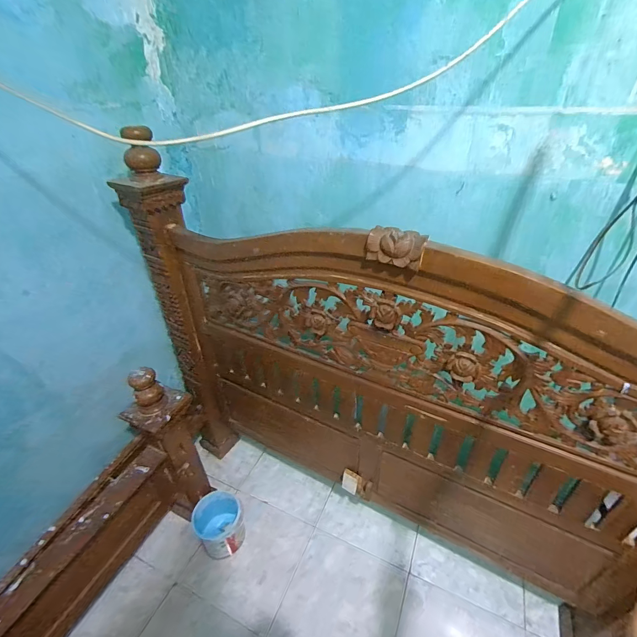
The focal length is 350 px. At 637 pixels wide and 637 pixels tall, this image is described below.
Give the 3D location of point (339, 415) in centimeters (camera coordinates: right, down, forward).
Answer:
(7.0, 32.8, 116.2)

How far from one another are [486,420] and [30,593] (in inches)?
50.26

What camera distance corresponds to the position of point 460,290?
742mm

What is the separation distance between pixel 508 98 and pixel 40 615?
1.88 m

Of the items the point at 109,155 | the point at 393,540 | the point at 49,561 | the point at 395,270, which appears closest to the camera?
the point at 395,270

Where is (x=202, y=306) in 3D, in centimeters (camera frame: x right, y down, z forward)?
(-42.9, -4.4, 127.4)

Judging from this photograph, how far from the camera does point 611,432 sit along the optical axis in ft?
2.36

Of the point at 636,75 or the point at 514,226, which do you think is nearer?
the point at 636,75

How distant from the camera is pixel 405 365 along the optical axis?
92.0 centimetres

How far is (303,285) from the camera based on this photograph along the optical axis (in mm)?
956

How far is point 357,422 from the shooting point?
1.12m

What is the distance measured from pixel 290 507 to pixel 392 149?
1510 mm

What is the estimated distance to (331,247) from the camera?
0.81m

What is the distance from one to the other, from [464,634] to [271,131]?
6.079ft

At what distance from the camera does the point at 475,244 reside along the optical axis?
111.0 centimetres

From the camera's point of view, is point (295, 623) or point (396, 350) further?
point (295, 623)

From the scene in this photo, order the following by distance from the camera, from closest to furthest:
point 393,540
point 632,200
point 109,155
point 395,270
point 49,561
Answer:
point 395,270, point 632,200, point 49,561, point 109,155, point 393,540

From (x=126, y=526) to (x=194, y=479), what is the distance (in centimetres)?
26.7

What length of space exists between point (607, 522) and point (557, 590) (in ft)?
1.84

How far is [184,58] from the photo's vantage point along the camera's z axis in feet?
3.94

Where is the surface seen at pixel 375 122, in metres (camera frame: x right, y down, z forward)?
(0.175, -0.602, 1.059)

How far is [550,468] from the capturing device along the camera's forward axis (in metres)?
0.87
